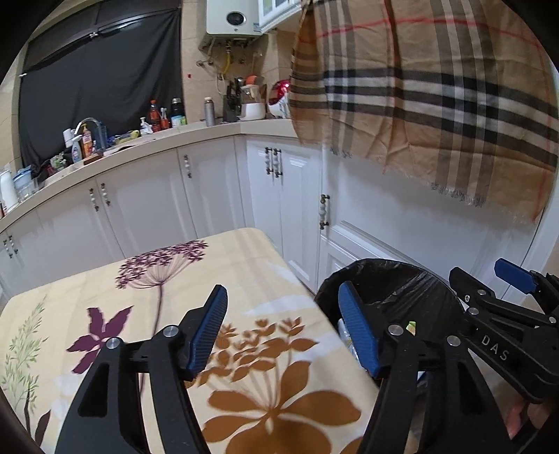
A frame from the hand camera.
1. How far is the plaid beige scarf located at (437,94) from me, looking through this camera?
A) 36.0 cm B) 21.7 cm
B
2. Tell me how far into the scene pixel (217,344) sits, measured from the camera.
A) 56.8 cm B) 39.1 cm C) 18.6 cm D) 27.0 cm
C
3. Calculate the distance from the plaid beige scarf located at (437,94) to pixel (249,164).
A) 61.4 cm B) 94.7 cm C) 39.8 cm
B
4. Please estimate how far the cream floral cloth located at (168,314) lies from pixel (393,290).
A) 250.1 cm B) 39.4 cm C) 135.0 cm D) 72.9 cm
B
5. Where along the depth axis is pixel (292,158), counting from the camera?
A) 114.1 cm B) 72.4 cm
B
